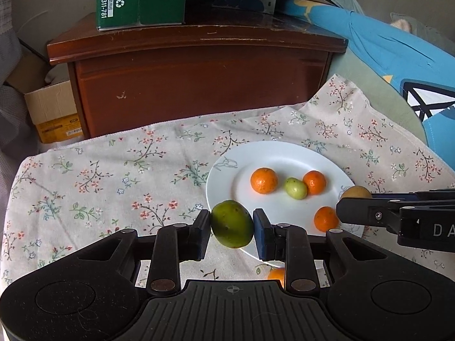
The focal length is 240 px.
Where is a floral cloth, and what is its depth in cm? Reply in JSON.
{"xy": [105, 179], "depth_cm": 28.4}
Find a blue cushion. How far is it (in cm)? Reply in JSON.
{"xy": [419, 77], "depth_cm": 27.0}
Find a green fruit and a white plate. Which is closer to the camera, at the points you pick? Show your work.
Green fruit: at (232, 224), depth ~ 13.9 cm
White plate: at (227, 189), depth ~ 28.5 cm
Comparison: 13.9 < 28.5
Answer: green fruit
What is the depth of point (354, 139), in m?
0.413
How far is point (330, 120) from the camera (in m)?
0.448
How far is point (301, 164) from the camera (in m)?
0.343
